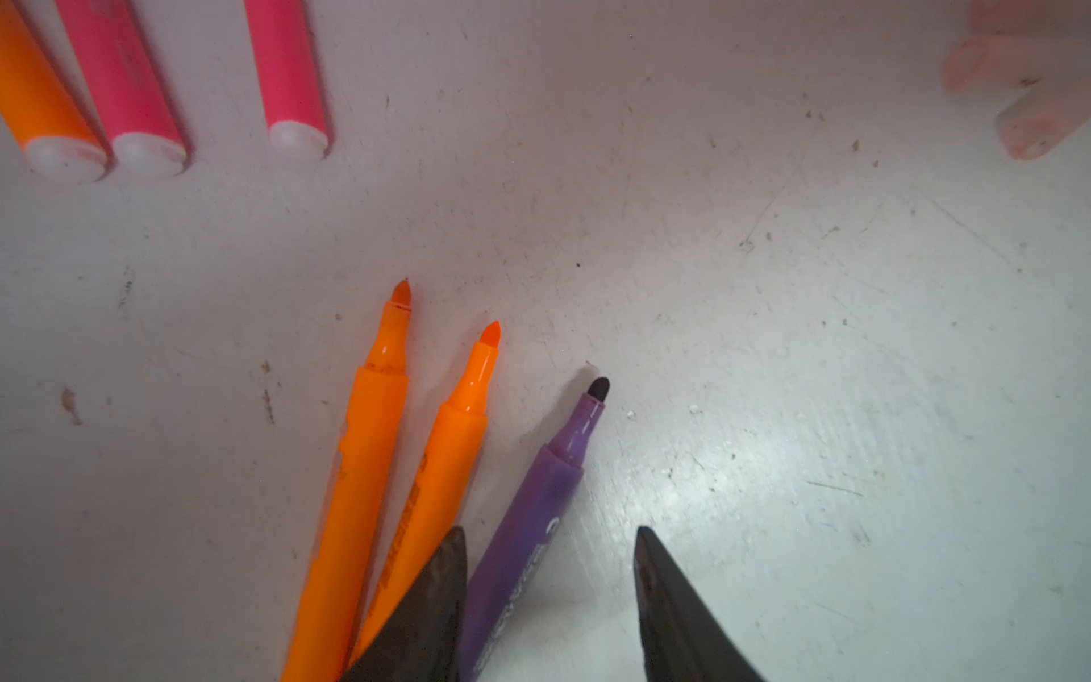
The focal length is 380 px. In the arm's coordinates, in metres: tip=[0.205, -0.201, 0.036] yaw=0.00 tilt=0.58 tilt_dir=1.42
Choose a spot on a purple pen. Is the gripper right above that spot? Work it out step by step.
Purple pen: at (531, 520)
Going straight down, the gripper lands at: (543, 530)
Error right in the image ≈ -0.004 m
Error up in the image ≈ 0.003 m
Image right, in the arm's axes = (cos(yaw), sin(yaw)) = (cos(0.00), sin(0.00)) = (1.000, 0.000)
Image up, in the arm's axes = (-sin(yaw), cos(yaw)) = (0.000, 1.000)
Move = error right * image right + error up * image up = -0.004 * (1.000, 0.000) + 0.003 * (0.000, 1.000) = (-0.004, 0.003) m
Target = tip + move = (0.205, -0.201) + (-0.004, 0.003) = (0.201, -0.198) m
Length of the move = sqrt((-0.004)^2 + 0.003^2) = 0.005 m
Lined up (within 0.02 m)? 0.005 < 0.02, so yes
